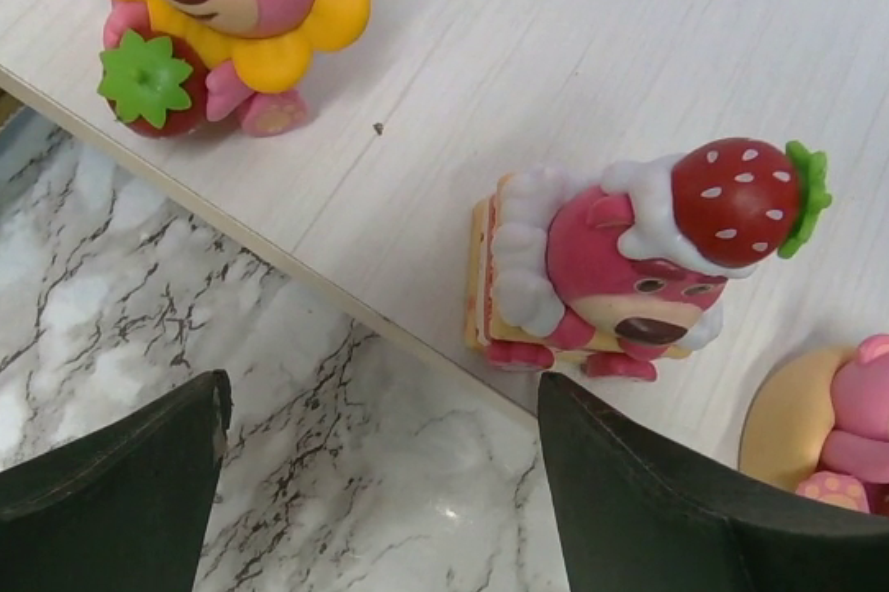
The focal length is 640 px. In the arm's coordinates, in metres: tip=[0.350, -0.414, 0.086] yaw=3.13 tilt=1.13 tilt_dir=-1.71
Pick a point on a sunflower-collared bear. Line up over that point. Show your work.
Sunflower-collared bear: at (217, 5)
Where the gripper would land: (341, 410)
Offset right in the image ~ -0.040 m
Offset up in the image ~ 0.062 m
Image right, in the arm's axes = (cos(yaw), sin(yaw)) = (cos(3.13), sin(3.13)) = (-1.000, 0.012)
Image up, in the arm's axes = (-sin(yaw), cos(yaw)) = (-0.012, -1.000)
Move = offset right * image right + offset up * image up = -0.040 * (-1.000, 0.012) + 0.062 * (-0.012, -1.000) = (0.039, -0.062) m
Goal = tip + move = (0.350, -0.414) + (0.039, -0.062) = (0.389, -0.476) m
Distance to move = sqrt(0.039**2 + (-0.062)**2) = 0.073 m
Lined up before the move (within 0.02 m)? 0.073 >= 0.02, so no
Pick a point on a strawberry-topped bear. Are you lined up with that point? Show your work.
Strawberry-topped bear: at (635, 259)
Where the gripper would land: (341, 410)
Offset right in the image ~ 0.033 m
Offset up in the image ~ 0.017 m
Image right, in the arm's axes = (cos(yaw), sin(yaw)) = (cos(3.13), sin(3.13)) = (-1.000, 0.012)
Image up, in the arm's axes = (-sin(yaw), cos(yaw)) = (-0.012, -1.000)
Move = offset right * image right + offset up * image up = 0.033 * (-1.000, 0.012) + 0.017 * (-0.012, -1.000) = (-0.033, -0.017) m
Goal = tip + move = (0.350, -0.414) + (-0.033, -0.017) = (0.317, -0.431) m
Distance to move = sqrt((-0.033)**2 + (-0.017)**2) = 0.037 m
Lined up (within 0.02 m)? 0.037 >= 0.02, so no
